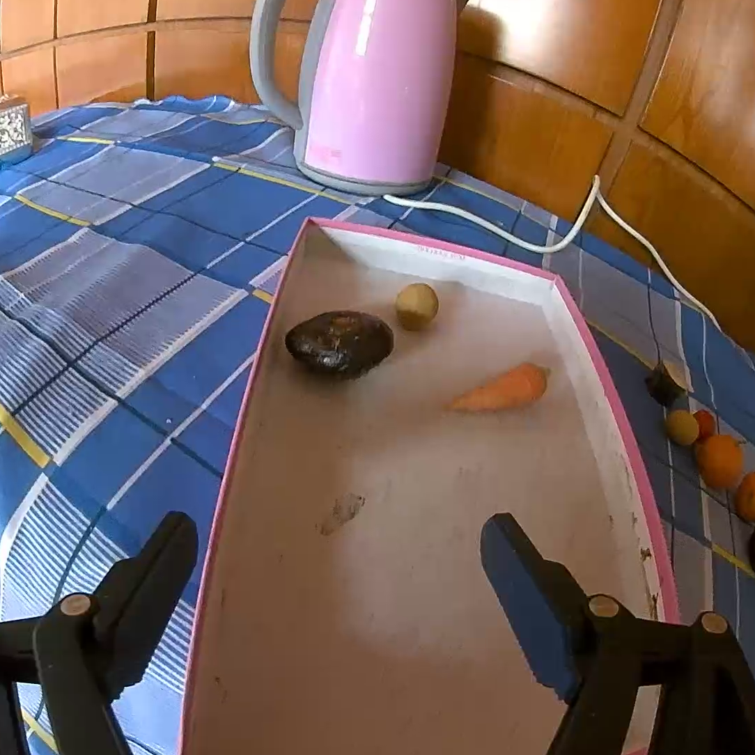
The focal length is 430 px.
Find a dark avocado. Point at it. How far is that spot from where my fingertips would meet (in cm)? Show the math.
Where the fingertips would meet: pixel (336, 510), depth ≈ 13.1 cm
Dark avocado: pixel (343, 343), depth ≈ 19.4 cm
Ahead = object depth − fingertip depth = 19.4 − 13.1 = 6.3 cm
Right of the fingertips ≈ 0.3 cm
Down from the fingertips ≈ -6.0 cm
Total distance = √(ahead² + right² + down²) = √(6.3² + 0.3² + (-6.0)²) = 8.7 cm
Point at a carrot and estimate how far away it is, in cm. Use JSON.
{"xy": [521, 386], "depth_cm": 21.4}
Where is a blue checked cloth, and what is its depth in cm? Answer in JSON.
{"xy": [64, 320], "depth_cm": 21.6}
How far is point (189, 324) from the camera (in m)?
0.231
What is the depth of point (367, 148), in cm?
34.1
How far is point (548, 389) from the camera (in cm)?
23.9
